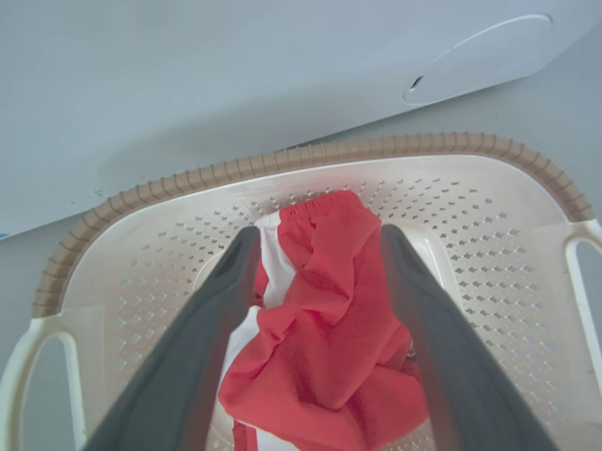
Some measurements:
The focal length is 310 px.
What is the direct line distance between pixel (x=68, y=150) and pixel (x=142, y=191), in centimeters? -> roughly 6.8 cm
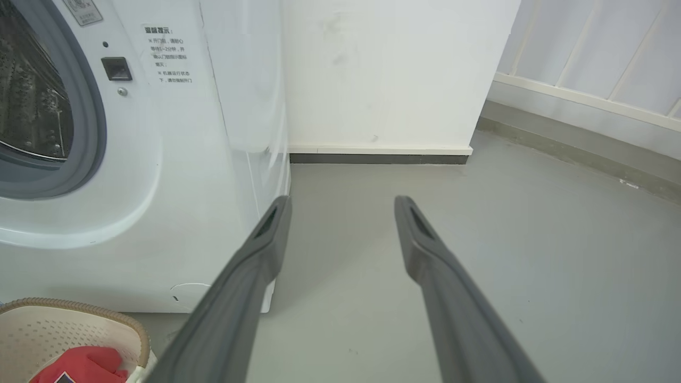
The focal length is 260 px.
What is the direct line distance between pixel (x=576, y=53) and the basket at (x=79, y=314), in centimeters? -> roughly 178.8 cm
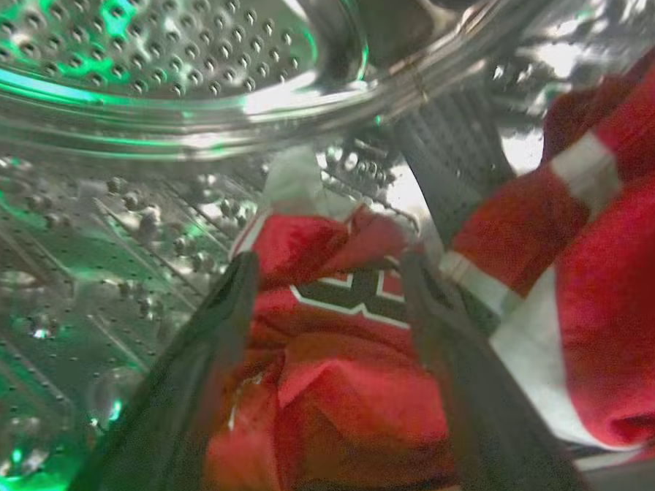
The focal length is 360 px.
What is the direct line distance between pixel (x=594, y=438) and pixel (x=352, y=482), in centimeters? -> roughly 8.3 cm
